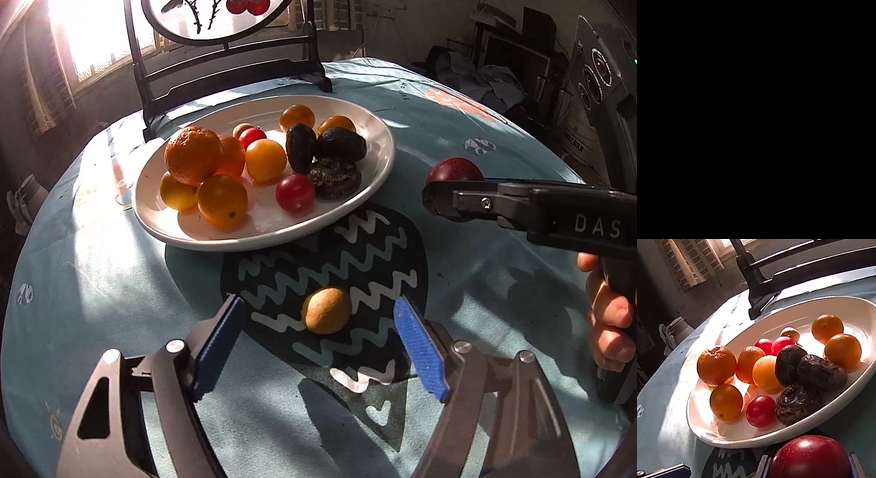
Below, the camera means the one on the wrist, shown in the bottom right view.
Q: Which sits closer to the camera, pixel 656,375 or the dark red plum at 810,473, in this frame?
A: The dark red plum at 810,473.
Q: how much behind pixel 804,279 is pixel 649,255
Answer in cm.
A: Roughly 91.4 cm.
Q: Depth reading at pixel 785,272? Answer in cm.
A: Roughly 50.3 cm.
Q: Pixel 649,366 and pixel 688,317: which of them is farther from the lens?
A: Pixel 649,366.
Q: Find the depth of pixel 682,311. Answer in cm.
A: Roughly 159.1 cm.
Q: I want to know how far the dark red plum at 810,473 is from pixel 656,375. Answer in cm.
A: Roughly 52.8 cm.
